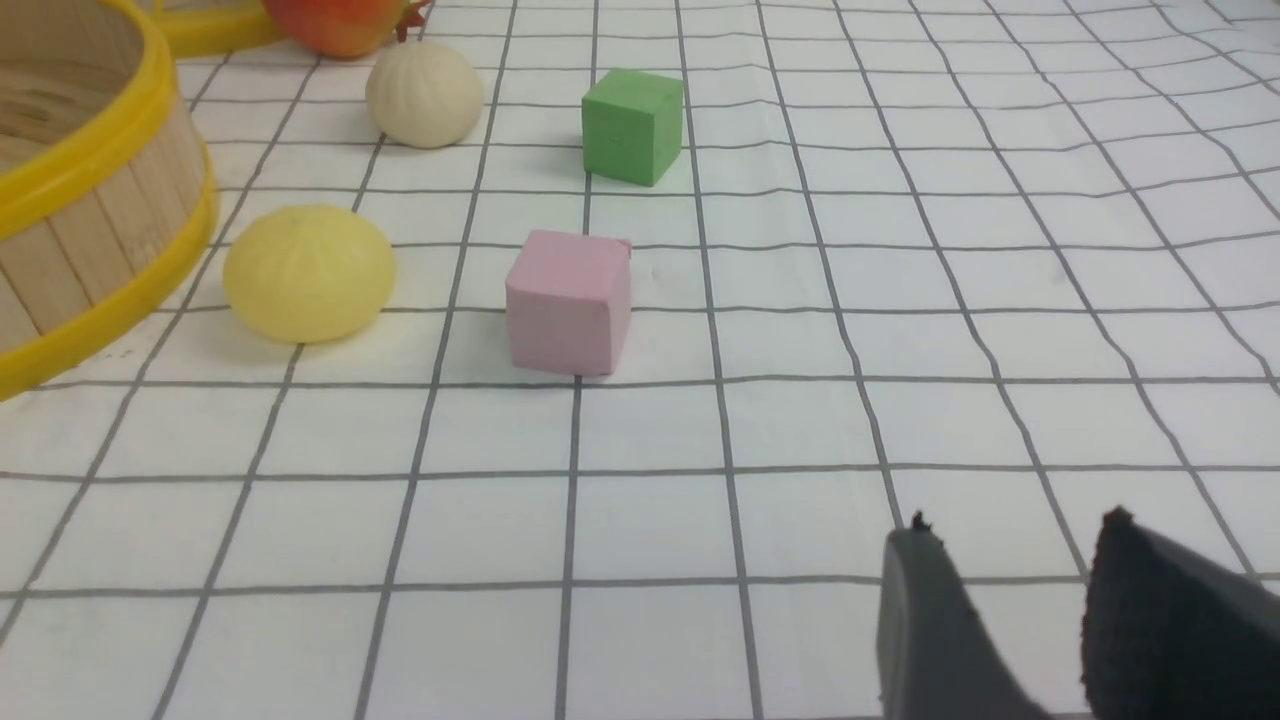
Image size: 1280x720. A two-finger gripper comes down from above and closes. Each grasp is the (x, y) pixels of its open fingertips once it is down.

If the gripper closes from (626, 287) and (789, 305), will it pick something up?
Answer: No

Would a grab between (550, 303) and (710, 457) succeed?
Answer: No

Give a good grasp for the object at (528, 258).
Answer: [[491, 312], [656, 335]]

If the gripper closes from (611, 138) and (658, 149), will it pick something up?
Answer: No

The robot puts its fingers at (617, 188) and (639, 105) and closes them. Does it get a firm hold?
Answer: Yes

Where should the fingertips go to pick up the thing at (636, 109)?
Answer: [[578, 131], [692, 156]]

